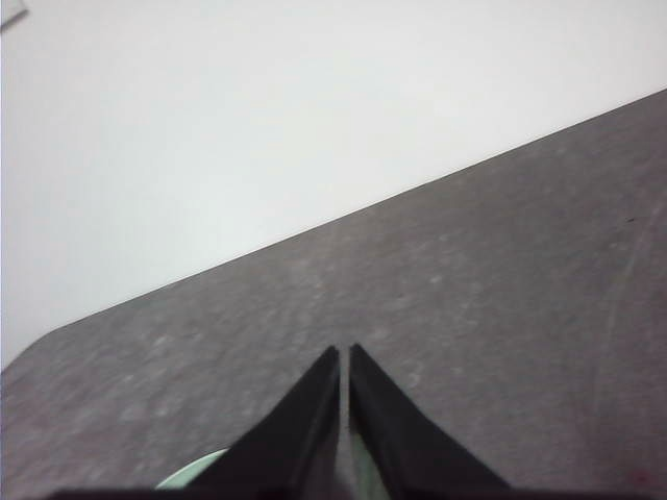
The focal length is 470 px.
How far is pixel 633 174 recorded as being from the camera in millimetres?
498

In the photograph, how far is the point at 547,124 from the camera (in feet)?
2.232

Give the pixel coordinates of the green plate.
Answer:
[183,477]

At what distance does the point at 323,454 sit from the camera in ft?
0.306

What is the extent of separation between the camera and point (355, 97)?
0.687 metres

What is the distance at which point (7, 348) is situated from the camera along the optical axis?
0.993 m

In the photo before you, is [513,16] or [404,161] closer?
[513,16]

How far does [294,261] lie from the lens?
0.705m

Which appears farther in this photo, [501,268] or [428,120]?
[428,120]

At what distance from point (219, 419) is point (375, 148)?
45.1 centimetres

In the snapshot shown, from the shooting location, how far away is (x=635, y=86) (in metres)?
0.644

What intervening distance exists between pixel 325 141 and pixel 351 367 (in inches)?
25.44

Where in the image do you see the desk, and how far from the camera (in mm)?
(500, 314), 403 mm

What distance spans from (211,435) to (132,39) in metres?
0.565

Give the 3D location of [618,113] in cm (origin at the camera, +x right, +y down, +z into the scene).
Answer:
(37.9, -18.6, 64.8)

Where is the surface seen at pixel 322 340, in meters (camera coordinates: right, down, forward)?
(-0.020, 0.096, 0.489)

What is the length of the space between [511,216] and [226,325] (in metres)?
0.381

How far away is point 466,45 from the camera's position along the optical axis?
0.640m
